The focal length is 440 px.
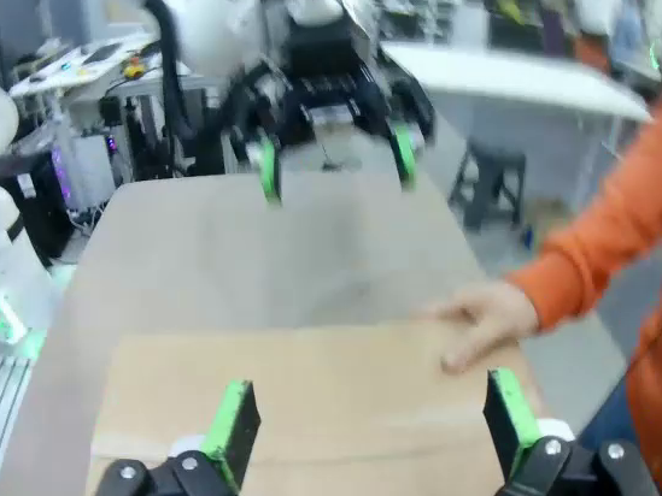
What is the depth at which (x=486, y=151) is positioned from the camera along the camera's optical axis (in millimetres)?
1978

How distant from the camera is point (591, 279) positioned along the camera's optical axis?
355mm

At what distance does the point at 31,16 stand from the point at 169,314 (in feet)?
17.061

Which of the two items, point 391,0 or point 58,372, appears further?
point 391,0

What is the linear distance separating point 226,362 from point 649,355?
1.518ft

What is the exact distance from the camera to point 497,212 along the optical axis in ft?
6.883

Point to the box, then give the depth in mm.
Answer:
(290, 407), 301 mm

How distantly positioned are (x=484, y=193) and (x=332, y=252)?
164.7 cm

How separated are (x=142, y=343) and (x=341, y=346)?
16.3cm

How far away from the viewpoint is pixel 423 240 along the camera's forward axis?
63.7 cm

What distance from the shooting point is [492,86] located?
133.2 cm

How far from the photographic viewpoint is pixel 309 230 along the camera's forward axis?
648 mm

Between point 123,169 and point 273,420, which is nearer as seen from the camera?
point 273,420

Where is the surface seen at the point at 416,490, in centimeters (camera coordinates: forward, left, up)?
(25.0, -5.4, -15.8)

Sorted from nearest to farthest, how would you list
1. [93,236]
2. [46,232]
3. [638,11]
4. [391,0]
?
[93,236]
[46,232]
[638,11]
[391,0]

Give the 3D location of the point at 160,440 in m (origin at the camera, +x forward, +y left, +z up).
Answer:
(0.264, 0.118, -0.130)

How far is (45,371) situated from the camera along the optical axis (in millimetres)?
419

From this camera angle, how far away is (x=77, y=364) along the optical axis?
1.419ft
